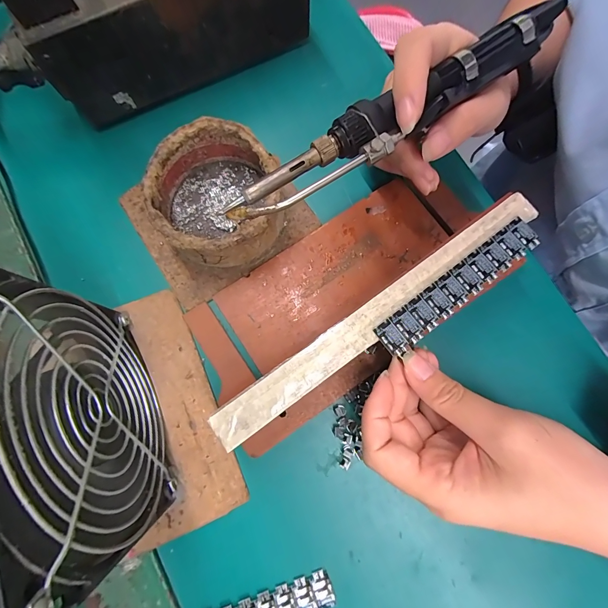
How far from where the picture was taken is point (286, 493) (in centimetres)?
20.1

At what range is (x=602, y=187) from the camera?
0.187 meters

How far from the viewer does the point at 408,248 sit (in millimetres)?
222

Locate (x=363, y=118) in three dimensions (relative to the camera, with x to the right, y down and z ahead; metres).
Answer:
(0.028, -0.087, 0.154)

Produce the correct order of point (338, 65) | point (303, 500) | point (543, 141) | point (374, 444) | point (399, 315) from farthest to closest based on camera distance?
point (338, 65) > point (543, 141) > point (303, 500) > point (399, 315) > point (374, 444)

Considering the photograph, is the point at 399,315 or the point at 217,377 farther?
the point at 217,377

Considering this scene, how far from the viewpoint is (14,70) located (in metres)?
0.196

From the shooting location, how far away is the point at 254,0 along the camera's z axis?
0.693 ft

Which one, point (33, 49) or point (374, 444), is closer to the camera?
point (374, 444)

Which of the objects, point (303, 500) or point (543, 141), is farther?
point (543, 141)

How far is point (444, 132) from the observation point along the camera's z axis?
171mm

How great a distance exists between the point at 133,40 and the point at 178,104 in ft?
0.188

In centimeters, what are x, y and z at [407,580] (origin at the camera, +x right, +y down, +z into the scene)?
(6.1, 16.2, 19.2)

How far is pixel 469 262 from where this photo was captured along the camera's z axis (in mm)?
185

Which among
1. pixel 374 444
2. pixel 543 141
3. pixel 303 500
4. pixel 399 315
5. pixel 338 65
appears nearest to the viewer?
pixel 374 444

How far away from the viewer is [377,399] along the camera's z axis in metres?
0.166

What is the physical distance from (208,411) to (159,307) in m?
0.076

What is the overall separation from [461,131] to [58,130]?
27.4cm

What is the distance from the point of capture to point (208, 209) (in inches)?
9.08

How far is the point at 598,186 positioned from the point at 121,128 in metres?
0.322

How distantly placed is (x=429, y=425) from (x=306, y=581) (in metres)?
0.116

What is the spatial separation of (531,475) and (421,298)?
3.60 inches

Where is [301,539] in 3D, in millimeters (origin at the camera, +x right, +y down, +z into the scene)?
(-1, 142, 197)
